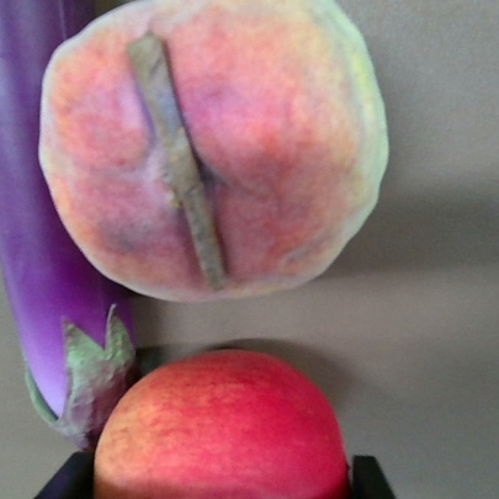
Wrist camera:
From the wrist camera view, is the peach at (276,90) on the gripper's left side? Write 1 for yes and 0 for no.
0
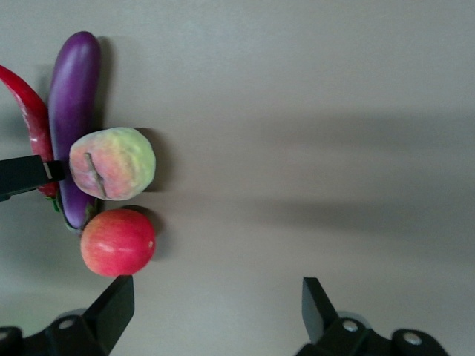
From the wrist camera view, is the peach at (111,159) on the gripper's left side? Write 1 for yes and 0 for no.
1
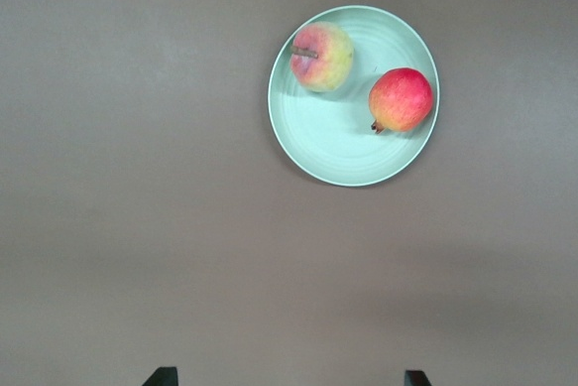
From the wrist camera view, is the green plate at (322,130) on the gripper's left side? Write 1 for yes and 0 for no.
0
